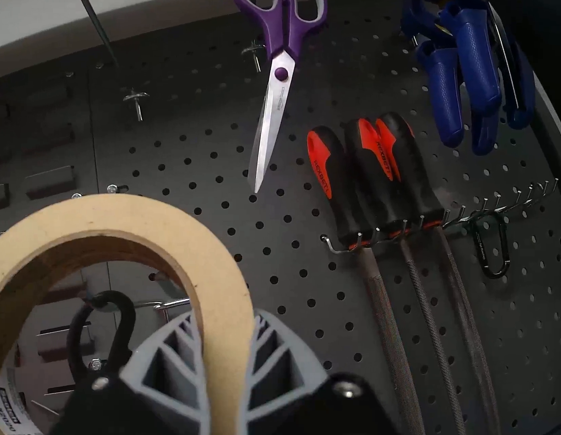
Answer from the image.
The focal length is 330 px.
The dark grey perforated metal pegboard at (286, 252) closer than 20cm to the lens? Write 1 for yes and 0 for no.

0

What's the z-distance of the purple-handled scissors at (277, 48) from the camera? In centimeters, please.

23.8cm

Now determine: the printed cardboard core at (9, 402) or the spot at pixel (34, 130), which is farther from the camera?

the spot at pixel (34, 130)

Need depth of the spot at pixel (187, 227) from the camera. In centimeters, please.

12.0cm

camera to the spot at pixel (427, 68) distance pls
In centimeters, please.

30.3cm

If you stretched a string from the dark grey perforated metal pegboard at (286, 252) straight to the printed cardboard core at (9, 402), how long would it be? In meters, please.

0.223m

